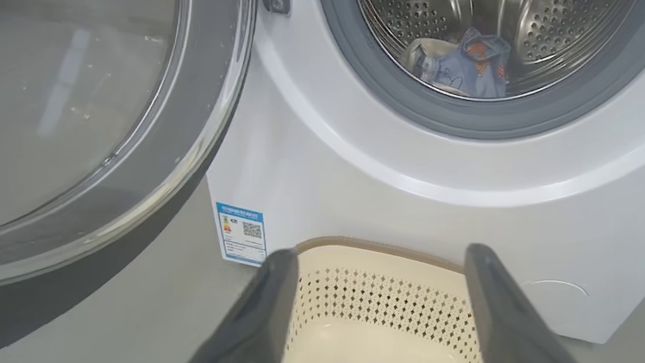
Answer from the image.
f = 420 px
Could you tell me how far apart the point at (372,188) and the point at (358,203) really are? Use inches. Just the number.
1.2
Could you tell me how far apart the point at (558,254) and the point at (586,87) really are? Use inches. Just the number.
8.0
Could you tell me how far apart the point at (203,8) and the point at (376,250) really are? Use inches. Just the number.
13.1
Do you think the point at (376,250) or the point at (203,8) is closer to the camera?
point at (203,8)
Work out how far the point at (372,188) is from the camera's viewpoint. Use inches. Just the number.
19.1
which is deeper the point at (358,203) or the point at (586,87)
point at (358,203)
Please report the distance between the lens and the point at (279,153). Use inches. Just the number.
19.5
